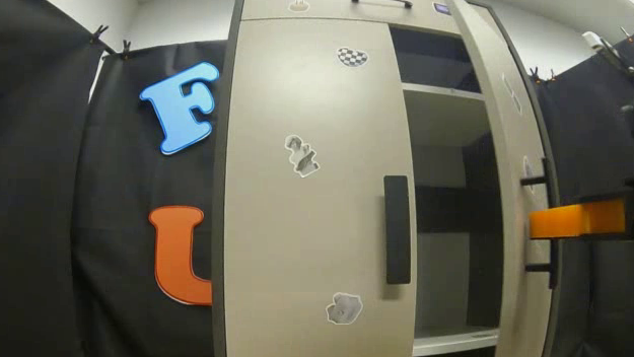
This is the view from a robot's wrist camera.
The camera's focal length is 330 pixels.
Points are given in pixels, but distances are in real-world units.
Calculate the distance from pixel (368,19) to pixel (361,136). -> It comes to 10.2in.
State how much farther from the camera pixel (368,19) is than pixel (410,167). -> Roughly 2.9in farther from the camera.
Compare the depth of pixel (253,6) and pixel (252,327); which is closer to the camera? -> I'd say pixel (252,327).
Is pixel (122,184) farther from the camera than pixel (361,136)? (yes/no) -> yes
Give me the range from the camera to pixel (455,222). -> 27.0in.
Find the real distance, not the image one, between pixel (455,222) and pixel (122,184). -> approx 34.5in
